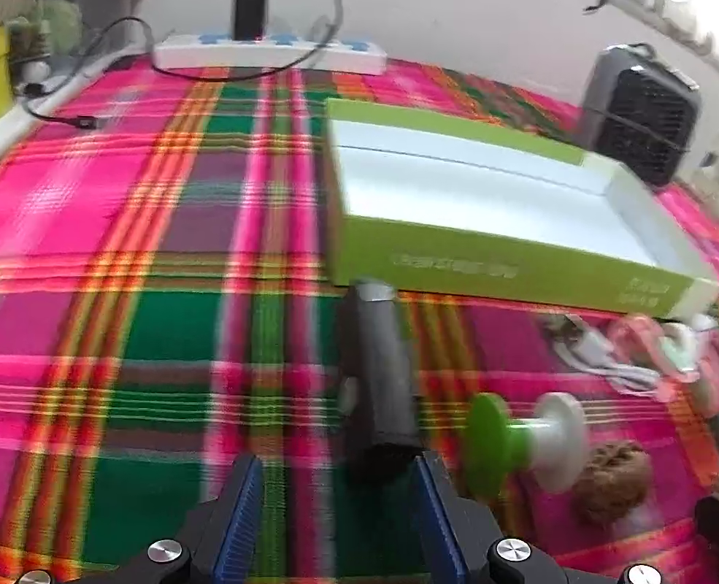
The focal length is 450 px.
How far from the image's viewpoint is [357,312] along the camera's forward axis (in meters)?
0.150

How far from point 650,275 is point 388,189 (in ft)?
0.512

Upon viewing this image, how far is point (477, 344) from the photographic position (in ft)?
0.606

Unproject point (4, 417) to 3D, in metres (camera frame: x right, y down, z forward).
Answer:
(-0.126, 0.040, 0.118)

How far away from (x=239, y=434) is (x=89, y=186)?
187mm

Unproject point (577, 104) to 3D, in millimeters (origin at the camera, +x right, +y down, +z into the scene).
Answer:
(358, -320, 638)

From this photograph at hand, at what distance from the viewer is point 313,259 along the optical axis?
20.5cm

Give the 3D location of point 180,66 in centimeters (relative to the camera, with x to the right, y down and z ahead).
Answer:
(-18.7, -25.1, 41.8)

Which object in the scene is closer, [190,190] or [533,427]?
[533,427]

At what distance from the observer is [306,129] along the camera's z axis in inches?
12.32

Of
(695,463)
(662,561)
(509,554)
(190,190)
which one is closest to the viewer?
(509,554)

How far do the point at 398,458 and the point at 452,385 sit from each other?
0.171ft

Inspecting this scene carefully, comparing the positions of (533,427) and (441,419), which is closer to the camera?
(533,427)

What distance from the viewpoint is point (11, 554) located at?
0.087 m

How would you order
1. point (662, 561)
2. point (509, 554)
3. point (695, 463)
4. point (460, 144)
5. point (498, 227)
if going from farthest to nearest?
point (460, 144) > point (498, 227) > point (695, 463) > point (662, 561) > point (509, 554)

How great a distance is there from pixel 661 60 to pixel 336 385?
2.637 feet

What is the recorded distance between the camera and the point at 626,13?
52.6 cm

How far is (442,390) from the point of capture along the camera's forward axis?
0.164 metres

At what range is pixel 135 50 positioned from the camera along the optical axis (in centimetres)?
49.3

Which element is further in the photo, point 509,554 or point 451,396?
point 451,396

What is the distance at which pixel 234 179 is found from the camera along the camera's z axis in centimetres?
24.8

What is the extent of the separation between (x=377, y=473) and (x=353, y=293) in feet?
0.203

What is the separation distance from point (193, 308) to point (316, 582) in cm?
11.4
